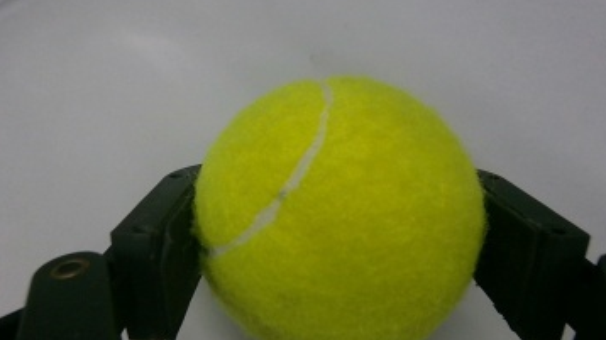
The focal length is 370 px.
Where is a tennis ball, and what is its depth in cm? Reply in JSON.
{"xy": [341, 205], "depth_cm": 6.3}
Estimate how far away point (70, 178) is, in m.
0.13
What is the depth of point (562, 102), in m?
0.14
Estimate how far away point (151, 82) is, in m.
0.14
